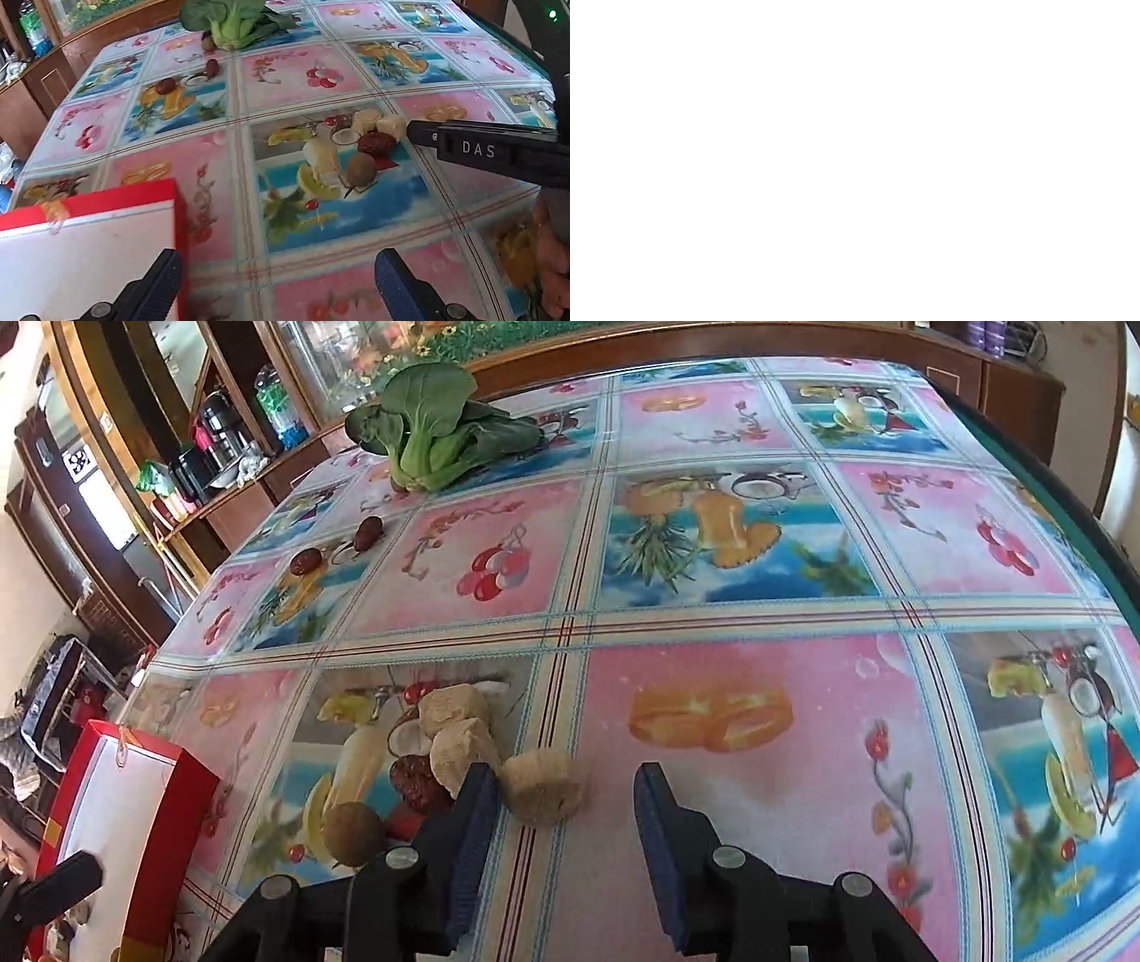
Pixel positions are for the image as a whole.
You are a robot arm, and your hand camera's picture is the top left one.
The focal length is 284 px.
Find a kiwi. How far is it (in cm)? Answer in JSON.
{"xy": [360, 169], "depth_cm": 19.0}
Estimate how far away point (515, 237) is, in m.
0.150
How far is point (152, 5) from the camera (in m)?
0.952
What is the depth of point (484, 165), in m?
0.108
